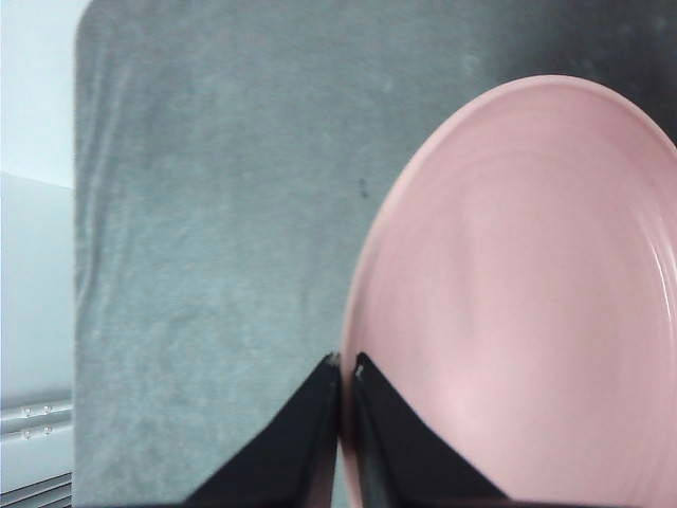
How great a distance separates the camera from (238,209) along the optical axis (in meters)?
0.447

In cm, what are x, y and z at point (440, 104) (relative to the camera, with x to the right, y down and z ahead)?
(7.2, -11.5, 36.8)

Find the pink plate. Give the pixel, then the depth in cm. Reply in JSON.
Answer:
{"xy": [529, 297], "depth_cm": 17.8}

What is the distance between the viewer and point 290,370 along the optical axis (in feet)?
1.335

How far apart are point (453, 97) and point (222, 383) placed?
314 mm

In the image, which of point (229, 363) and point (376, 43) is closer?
point (376, 43)

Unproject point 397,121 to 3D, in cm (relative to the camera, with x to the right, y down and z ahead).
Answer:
(4.0, -10.6, 38.3)

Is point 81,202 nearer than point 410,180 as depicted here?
No

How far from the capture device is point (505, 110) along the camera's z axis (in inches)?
6.66

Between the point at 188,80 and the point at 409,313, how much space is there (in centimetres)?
42.9

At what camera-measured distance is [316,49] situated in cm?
42.3

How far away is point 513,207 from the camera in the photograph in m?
0.177

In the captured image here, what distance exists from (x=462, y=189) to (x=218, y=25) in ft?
1.340

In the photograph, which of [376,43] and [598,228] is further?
[376,43]

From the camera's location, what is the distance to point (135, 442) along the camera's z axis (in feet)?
1.570

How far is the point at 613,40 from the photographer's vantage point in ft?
1.041

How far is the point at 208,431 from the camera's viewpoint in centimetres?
44.0

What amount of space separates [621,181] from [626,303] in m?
0.050
